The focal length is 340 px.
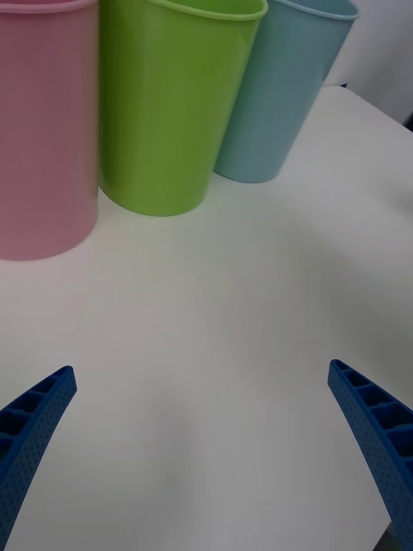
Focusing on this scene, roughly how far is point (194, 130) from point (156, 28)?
96mm

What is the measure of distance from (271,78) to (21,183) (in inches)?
11.77

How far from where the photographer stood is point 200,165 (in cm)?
39.0

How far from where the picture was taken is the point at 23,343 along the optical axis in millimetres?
295

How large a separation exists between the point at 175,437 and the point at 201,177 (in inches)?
11.33

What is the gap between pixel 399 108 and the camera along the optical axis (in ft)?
3.776

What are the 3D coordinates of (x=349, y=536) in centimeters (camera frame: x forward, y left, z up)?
(25.0, -10.8, -19.4)

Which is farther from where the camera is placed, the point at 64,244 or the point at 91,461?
the point at 64,244

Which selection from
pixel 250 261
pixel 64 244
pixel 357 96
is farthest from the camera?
pixel 357 96

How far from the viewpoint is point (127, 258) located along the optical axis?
37.9 centimetres

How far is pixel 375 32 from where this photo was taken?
0.779 m

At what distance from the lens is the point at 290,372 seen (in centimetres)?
32.5

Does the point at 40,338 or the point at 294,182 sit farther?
the point at 294,182

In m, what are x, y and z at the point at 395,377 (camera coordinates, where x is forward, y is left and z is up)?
(0.345, -0.195, -0.103)

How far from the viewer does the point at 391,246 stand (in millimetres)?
486

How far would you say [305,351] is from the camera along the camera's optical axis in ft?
1.126

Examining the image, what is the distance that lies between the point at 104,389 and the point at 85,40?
263mm

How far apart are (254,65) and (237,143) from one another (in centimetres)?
9.8

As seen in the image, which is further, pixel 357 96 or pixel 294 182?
pixel 357 96

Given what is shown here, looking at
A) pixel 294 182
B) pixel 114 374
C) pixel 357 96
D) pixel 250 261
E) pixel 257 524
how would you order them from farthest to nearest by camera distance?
pixel 357 96
pixel 294 182
pixel 250 261
pixel 114 374
pixel 257 524

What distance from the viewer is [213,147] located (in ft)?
1.260

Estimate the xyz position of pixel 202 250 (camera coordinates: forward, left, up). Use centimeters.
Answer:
(40.9, 0.3, 3.2)

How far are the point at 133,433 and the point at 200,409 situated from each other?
0.187ft
